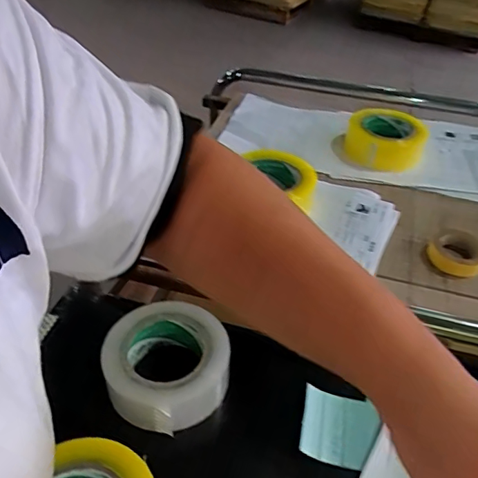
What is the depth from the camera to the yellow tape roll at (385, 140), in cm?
80.6
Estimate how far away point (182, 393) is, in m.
0.47
